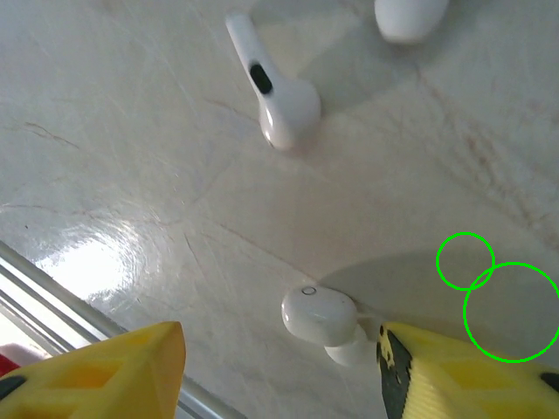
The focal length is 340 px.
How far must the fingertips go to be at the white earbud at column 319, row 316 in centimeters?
About 1.3cm.
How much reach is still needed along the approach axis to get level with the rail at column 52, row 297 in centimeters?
About 9.0cm.
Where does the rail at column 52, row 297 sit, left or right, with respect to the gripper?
Left.
